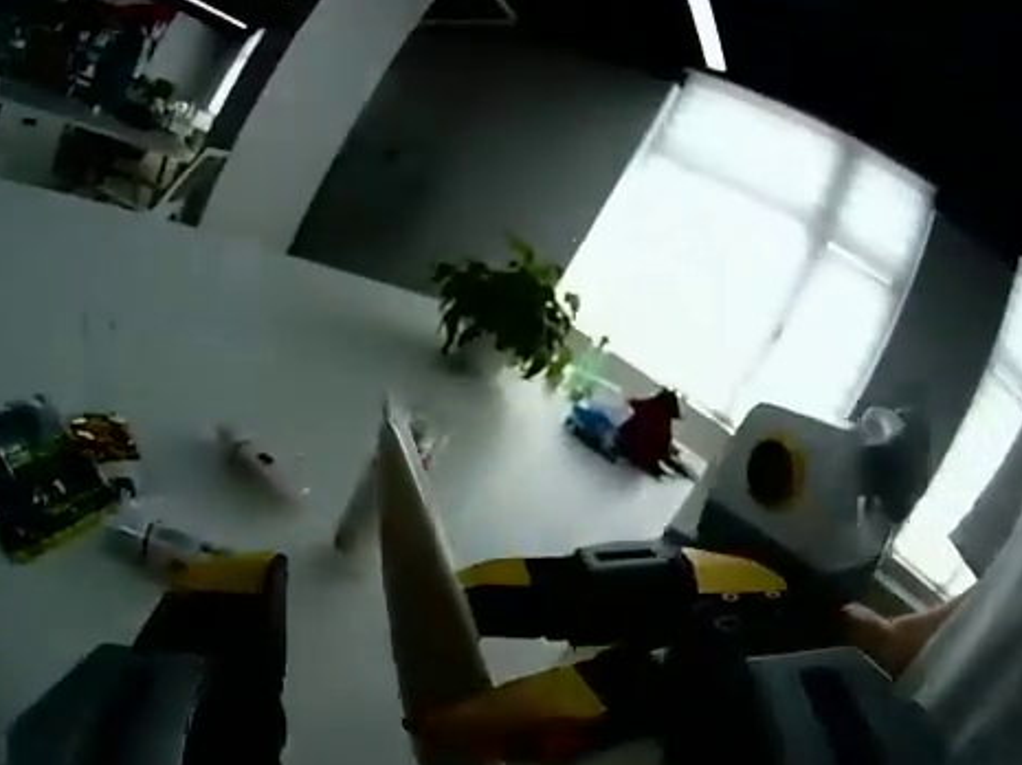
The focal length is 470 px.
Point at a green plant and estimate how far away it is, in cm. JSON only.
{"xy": [511, 304], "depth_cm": 108.8}
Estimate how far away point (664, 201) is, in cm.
246.4
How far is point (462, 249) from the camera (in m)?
3.037
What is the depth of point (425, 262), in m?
3.180
